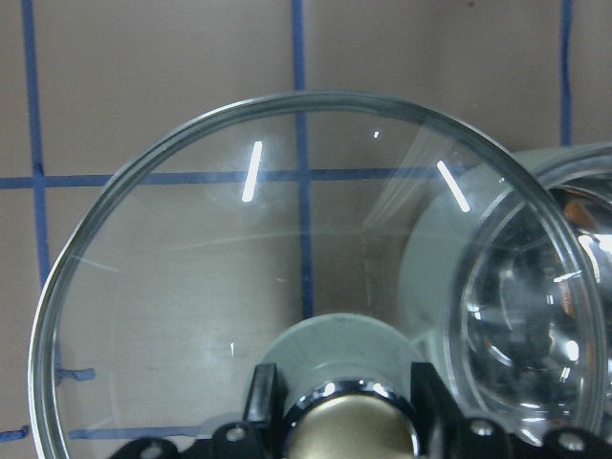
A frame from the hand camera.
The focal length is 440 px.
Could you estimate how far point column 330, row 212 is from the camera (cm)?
40.6 centimeters
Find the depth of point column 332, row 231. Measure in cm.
40.8 centimeters
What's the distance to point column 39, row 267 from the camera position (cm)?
40.3 centimeters
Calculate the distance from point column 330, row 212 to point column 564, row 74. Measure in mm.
250 millimeters
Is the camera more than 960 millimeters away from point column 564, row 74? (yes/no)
no
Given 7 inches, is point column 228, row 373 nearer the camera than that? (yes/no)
no
